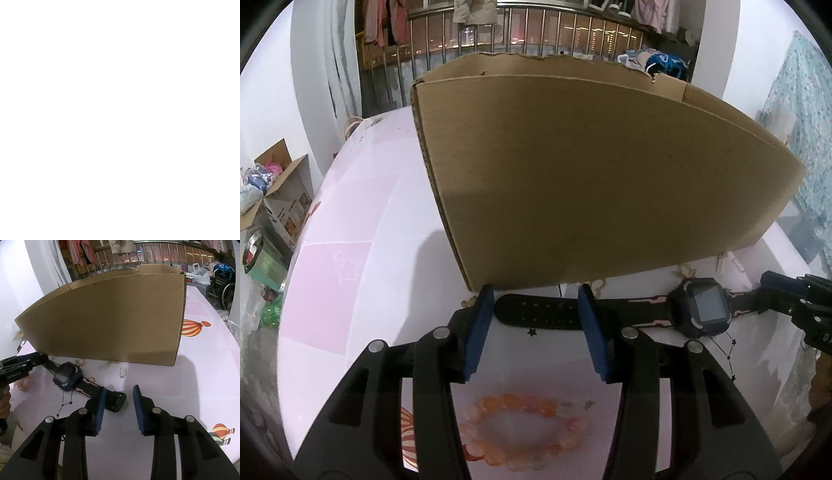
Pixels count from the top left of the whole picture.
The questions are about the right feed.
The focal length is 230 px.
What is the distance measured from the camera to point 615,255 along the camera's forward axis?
119mm

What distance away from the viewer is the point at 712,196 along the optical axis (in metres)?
0.092

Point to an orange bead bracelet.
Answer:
(521, 429)

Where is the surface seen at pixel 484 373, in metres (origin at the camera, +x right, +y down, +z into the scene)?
(-0.027, 0.070, 0.098)

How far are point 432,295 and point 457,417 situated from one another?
7.4 cm

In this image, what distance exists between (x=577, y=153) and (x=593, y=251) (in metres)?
0.059

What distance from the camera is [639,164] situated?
2.87 inches

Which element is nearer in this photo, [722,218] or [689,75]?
[722,218]

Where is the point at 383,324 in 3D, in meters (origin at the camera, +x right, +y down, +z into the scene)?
(-0.093, 0.054, 0.107)

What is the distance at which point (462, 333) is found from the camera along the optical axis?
0.251 feet

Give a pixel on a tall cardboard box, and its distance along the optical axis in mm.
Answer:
(592, 177), 75 mm

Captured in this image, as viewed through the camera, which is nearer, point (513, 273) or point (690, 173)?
point (690, 173)

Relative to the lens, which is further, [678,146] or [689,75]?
[689,75]

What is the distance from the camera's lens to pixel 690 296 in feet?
0.379

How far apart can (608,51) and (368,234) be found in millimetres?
2512

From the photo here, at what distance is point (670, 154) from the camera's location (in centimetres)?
7.0

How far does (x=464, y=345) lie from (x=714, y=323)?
0.468ft

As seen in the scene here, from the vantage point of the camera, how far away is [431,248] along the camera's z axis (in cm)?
14.7

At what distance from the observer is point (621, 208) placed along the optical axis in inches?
3.53
